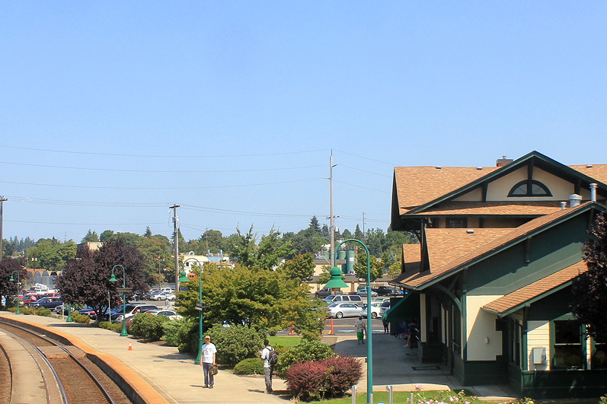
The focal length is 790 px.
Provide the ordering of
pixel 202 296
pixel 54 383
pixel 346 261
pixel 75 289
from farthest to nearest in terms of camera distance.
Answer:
1. pixel 75 289
2. pixel 202 296
3. pixel 54 383
4. pixel 346 261

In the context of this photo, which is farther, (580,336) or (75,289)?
(75,289)

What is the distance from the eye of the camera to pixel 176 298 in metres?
39.2

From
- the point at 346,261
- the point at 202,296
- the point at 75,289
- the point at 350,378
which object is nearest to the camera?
the point at 346,261

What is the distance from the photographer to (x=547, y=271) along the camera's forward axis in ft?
81.2

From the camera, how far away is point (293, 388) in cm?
2324

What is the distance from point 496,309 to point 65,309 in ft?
168

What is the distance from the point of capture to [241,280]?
3366cm

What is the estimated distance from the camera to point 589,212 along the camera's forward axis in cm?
2426

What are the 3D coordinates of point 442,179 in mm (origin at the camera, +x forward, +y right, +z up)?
(35350, 6209, 954)

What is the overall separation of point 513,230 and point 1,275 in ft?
204

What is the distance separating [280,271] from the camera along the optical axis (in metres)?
34.7

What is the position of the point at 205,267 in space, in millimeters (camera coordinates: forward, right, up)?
(36838, -4629, -3102)

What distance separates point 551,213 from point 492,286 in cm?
625

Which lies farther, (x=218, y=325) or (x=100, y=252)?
(x=100, y=252)

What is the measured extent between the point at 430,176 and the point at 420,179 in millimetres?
623

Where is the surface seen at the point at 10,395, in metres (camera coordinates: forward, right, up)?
(26.08, -9.90, -6.54)

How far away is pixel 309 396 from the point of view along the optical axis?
23.0 metres

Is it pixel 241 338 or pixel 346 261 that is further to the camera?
pixel 241 338

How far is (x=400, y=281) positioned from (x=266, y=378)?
8.97 metres

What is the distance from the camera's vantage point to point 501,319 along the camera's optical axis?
2461cm

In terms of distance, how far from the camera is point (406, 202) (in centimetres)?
3329

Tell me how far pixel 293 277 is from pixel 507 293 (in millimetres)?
14362
